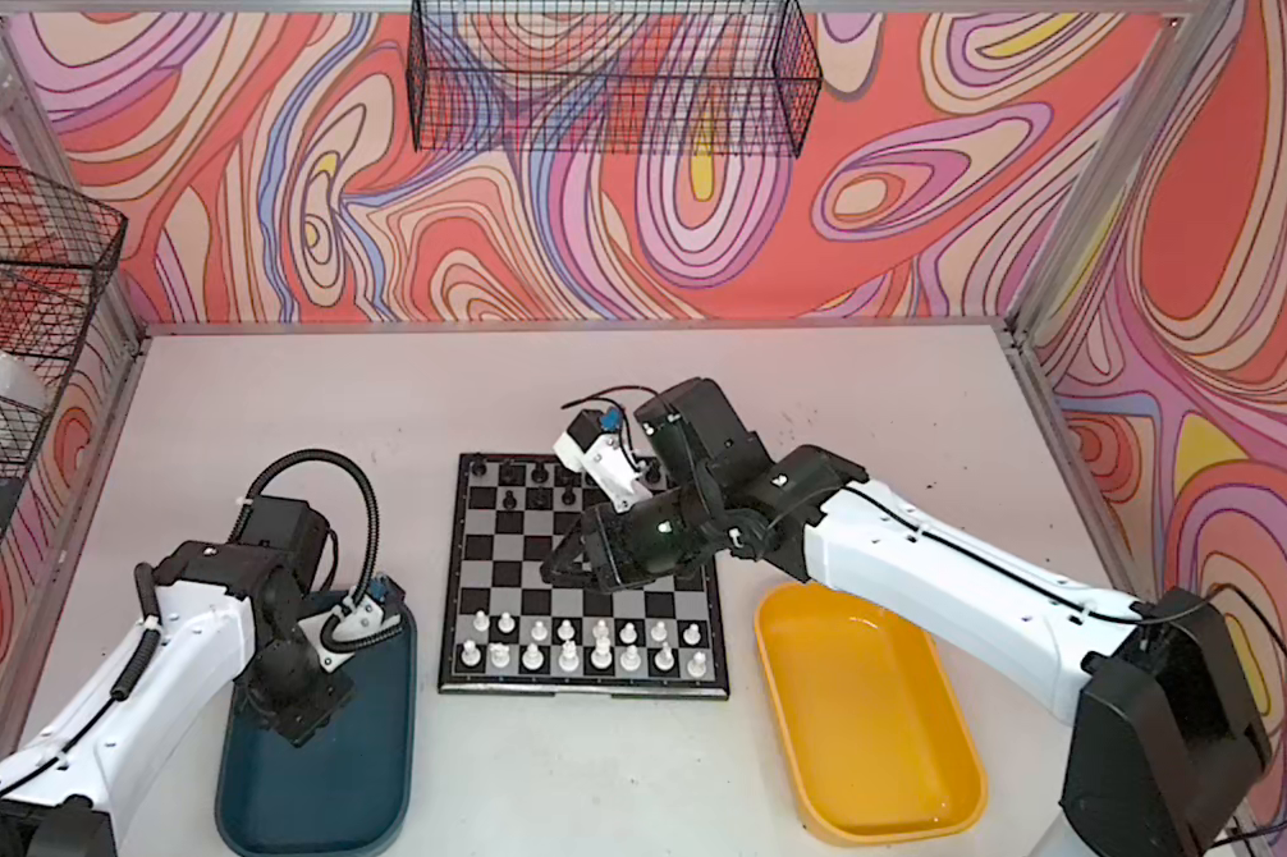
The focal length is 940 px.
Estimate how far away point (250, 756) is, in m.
0.866
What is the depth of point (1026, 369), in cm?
126.7
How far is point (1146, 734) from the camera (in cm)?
44.2
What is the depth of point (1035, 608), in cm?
50.2
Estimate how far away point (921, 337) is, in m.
1.264
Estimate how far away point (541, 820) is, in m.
0.847
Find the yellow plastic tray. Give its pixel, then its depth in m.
(878, 741), 0.897 m
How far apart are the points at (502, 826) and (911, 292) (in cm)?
86.9
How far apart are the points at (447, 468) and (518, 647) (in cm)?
26.0
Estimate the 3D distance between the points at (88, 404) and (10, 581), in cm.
26.3
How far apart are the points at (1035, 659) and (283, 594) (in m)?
0.457
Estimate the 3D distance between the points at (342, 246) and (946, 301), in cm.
80.9
